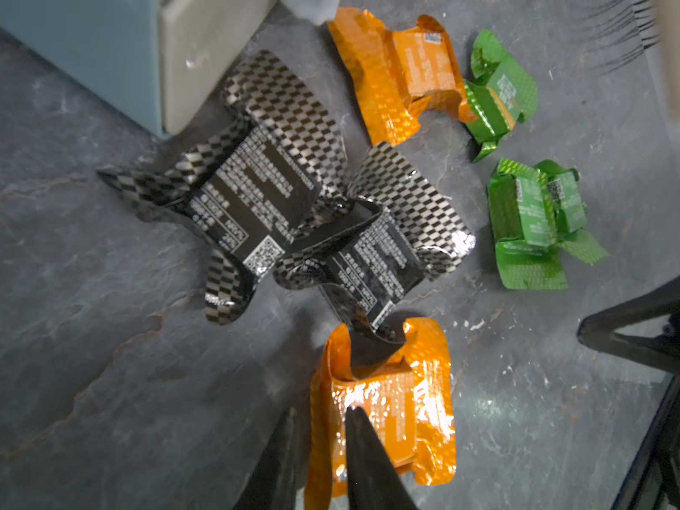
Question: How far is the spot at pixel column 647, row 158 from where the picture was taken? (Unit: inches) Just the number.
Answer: 15.5

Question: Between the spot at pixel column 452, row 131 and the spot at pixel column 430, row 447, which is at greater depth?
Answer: spot at pixel column 452, row 131

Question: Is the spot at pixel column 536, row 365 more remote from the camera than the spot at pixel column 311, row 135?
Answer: yes

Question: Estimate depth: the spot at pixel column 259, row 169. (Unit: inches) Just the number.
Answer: 3.8

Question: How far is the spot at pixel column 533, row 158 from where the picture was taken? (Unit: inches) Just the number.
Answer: 9.5

